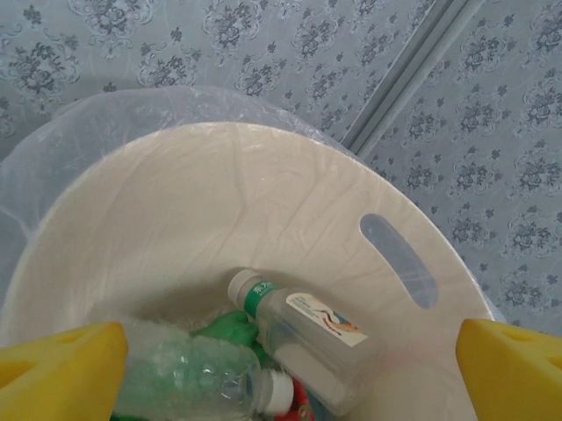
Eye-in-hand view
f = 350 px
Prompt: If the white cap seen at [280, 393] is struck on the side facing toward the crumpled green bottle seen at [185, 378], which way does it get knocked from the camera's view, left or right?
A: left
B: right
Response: B

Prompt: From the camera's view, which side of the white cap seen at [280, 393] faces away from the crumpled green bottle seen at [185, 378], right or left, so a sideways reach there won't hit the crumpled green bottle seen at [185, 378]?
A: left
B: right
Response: B

